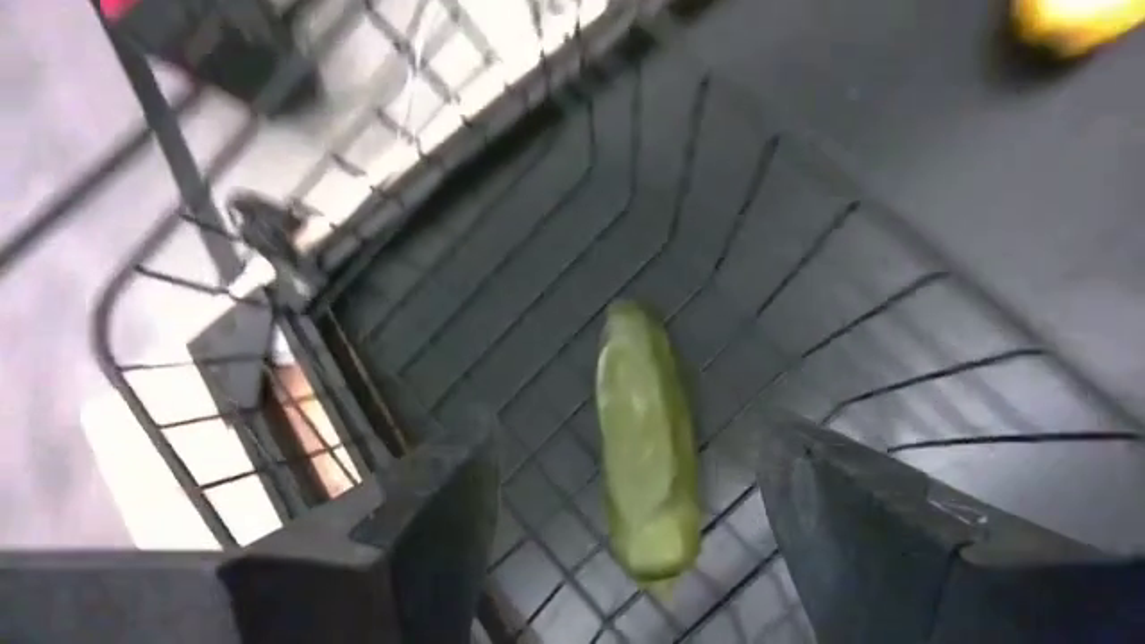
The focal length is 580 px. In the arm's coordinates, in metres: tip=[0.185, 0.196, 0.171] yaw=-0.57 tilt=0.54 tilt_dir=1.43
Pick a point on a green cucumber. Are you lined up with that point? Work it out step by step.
Green cucumber: at (646, 439)
Spot straight below the gripper: (686, 415)
Offset right in the image ≈ -0.017 m
Offset up in the image ≈ -0.009 m
Image right, in the arm's axes = (cos(yaw), sin(yaw)) = (cos(-0.57), sin(-0.57)) = (0.842, -0.540)
Image up, in the arm's axes = (-sin(yaw), cos(yaw)) = (0.540, 0.842)
Move = offset right × image right + offset up × image up = -0.017 × (0.842, -0.540) + (-0.009) × (0.540, 0.842) = (-0.019, 0.002) m
New position = tip + move = (0.185, 0.196) + (-0.019, 0.002) = (0.166, 0.198) m
Distance to move = √((-0.019)² + 0.002²) = 0.019 m
Lined up (within 0.02 m)? 0.019 < 0.02, so yes
